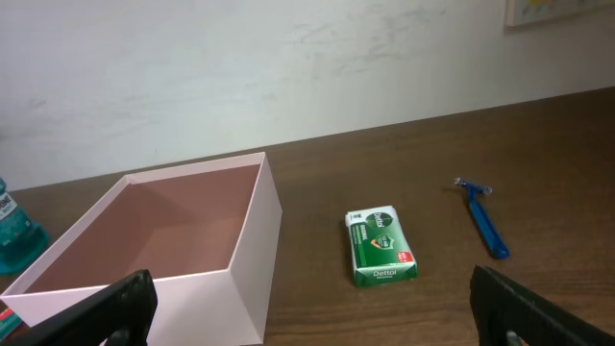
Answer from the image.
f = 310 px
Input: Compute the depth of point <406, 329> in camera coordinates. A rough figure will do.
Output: 25 centimeters
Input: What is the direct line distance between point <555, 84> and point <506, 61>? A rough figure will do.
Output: 11 centimeters
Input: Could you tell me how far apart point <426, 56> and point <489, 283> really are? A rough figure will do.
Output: 56 centimeters
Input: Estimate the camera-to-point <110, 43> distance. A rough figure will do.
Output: 56 centimeters
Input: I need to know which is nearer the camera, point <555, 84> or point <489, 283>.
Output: point <489, 283>
